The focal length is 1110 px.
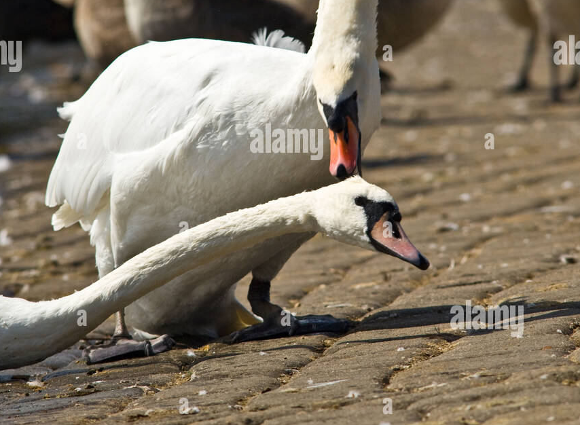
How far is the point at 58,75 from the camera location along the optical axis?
1551 cm

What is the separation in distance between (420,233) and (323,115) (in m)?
2.43

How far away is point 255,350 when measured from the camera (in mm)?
4816

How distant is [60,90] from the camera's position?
46.6ft

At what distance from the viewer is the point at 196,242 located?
14.9ft

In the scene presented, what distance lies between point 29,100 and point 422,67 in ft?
16.8

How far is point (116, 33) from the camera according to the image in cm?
1029

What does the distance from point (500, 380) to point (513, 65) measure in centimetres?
1136

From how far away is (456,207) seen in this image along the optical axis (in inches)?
288

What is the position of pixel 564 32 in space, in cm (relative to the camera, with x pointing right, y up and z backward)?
(289, 190, -1168)

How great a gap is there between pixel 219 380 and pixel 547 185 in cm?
401

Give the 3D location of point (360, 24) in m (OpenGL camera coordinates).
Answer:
(0.29, 0.77, -4.57)

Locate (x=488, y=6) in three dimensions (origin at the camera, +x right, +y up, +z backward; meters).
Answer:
(3.72, 3.85, -20.69)

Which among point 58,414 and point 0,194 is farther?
point 0,194

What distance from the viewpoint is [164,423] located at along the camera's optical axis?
151 inches

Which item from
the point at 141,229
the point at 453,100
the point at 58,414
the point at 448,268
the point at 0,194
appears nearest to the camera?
the point at 58,414

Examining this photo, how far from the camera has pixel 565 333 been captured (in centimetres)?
444

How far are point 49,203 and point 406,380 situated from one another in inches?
89.3

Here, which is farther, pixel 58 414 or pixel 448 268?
pixel 448 268

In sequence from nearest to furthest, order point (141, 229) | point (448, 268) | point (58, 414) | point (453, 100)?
point (58, 414)
point (141, 229)
point (448, 268)
point (453, 100)

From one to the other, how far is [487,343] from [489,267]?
4.78 feet

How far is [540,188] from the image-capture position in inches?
300

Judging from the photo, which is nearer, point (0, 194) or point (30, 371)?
point (30, 371)
